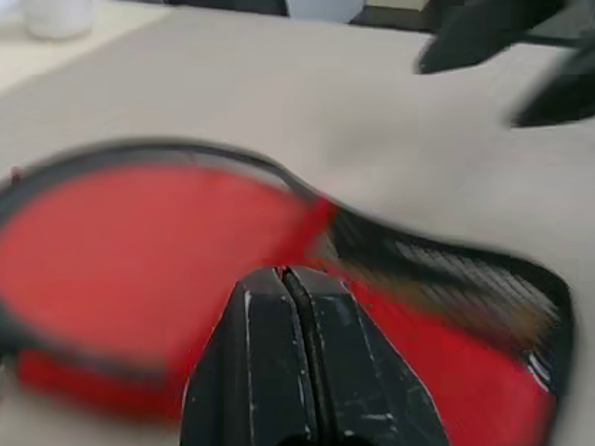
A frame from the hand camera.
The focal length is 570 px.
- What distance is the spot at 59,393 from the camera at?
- The spot at 59,393 sits about 8.0 inches away.
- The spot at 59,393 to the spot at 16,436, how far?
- Approximately 0.8 inches.
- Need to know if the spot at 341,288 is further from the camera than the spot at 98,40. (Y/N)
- N.
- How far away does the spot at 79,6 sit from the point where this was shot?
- Somewhere near 23.6 inches.
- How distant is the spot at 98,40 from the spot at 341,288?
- Roughly 23.6 inches.
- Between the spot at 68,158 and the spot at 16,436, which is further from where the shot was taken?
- The more distant is the spot at 68,158.
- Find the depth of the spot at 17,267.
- Roughly 10.1 inches from the viewpoint.
